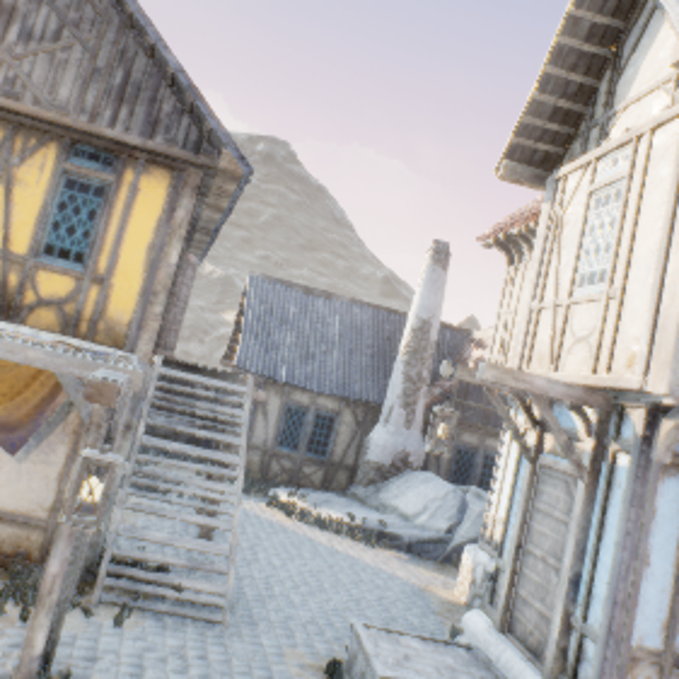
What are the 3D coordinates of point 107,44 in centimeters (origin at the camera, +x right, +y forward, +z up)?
(-329, 1053, 420)

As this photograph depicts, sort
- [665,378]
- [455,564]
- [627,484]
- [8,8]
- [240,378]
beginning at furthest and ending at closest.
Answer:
1. [455,564]
2. [240,378]
3. [8,8]
4. [627,484]
5. [665,378]

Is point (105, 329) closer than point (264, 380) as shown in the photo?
Yes

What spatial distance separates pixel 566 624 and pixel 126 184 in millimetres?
7833

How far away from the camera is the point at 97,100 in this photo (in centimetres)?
1047

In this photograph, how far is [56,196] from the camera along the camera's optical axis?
420 inches

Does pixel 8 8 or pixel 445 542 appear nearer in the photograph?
pixel 8 8

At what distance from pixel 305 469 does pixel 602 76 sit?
1519 cm

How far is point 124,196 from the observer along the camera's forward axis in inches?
427

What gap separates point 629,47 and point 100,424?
26.5 feet

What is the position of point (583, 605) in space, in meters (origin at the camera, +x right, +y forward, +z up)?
(2.42, 8.04, -2.58)

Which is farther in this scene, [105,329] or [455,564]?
[455,564]

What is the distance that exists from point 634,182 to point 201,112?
5.63 metres

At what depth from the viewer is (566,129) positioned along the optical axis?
36.0ft

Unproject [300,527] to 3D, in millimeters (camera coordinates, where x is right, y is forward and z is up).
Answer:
(-889, 18298, -4183)

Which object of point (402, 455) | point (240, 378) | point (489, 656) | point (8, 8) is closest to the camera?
point (489, 656)

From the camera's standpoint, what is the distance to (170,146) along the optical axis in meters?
10.7

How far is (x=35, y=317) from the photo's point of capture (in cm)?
1062

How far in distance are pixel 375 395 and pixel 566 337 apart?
45.7 feet

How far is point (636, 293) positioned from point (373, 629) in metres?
4.89

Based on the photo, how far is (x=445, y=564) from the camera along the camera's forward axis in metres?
18.3

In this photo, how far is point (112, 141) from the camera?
35.0 ft

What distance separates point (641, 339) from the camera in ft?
24.8
